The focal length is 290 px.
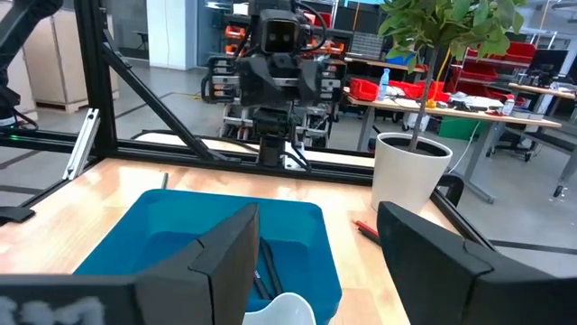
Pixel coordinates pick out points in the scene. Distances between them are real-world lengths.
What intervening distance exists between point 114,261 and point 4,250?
0.540ft

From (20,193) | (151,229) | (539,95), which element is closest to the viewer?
(151,229)

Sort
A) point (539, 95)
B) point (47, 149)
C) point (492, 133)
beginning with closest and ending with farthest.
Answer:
point (47, 149)
point (492, 133)
point (539, 95)

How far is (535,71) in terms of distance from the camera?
346.6 centimetres

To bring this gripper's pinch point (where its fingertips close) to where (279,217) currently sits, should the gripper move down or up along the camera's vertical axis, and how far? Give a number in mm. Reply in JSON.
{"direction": "down", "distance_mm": 61}

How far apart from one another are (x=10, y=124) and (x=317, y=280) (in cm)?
73.2

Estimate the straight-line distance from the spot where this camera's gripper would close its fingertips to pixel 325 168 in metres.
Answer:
0.59

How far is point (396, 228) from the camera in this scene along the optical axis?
0.09 meters

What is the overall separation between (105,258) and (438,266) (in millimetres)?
339

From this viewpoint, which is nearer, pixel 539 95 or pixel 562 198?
pixel 562 198

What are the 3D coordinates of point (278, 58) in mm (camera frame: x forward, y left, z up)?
(377, 15, 136)

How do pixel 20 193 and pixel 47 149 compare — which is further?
pixel 20 193

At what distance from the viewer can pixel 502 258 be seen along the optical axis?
0.208 ft

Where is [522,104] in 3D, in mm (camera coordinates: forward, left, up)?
(3394, -2739, 699)

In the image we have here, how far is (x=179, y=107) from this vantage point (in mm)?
3815

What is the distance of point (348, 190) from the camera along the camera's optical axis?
0.63 metres

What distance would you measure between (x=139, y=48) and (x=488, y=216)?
559.7 centimetres

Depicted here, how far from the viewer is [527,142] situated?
396.9cm

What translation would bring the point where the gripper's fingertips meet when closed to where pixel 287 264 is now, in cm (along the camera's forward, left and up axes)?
(28.9, 1.4, -12.0)

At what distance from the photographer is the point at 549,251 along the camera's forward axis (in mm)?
2027

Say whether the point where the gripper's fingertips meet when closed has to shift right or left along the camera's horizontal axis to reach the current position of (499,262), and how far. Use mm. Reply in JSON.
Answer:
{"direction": "right", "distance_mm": 34}

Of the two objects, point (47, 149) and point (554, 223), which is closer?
point (47, 149)

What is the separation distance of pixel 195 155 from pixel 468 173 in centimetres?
304.5

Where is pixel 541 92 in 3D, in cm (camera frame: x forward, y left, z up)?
(308.1, -268.9, 75.9)

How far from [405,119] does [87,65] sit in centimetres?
370.9

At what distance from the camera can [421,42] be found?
0.48 m

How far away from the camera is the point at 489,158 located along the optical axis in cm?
381.6
